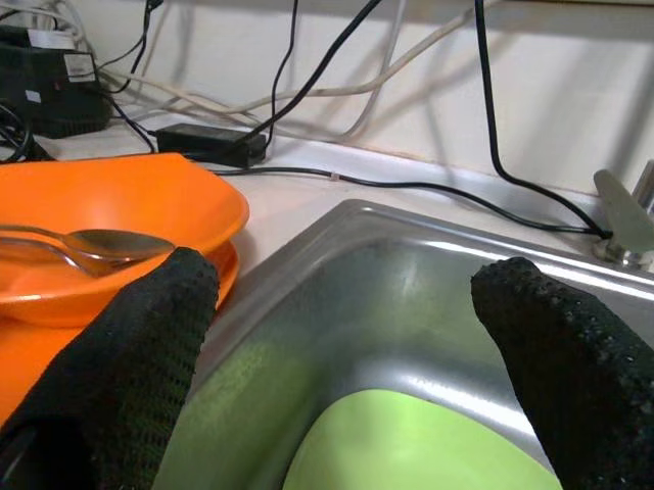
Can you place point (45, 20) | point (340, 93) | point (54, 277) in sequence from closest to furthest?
1. point (54, 277)
2. point (340, 93)
3. point (45, 20)

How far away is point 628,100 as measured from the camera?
0.362 m

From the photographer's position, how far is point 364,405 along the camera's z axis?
374 millimetres

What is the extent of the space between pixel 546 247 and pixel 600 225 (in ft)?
0.240

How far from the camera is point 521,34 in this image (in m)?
0.376

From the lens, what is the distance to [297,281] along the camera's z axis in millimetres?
303

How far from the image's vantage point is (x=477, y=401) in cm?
38.5

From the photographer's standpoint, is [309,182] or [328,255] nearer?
[328,255]

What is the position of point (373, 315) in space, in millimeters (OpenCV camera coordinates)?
(43, 70, 380)

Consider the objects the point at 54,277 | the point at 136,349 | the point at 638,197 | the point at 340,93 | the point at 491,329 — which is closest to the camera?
the point at 136,349

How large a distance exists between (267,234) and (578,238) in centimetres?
29.8

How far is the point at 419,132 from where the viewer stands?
454 mm

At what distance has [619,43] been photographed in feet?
1.148

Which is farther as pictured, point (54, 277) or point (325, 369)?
point (325, 369)

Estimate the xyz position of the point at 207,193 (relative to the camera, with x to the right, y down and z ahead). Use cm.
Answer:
(-8.4, -3.4, 28.6)

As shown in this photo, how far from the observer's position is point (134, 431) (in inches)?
2.44

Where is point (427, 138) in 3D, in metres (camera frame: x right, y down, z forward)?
(0.111, -0.115, 0.453)

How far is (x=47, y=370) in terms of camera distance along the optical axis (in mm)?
60

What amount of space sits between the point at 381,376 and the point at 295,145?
296 millimetres

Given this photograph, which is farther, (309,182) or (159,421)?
(309,182)

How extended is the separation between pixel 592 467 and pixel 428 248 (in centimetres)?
31.1

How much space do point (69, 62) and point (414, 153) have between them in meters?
0.475

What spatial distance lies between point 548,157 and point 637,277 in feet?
0.460
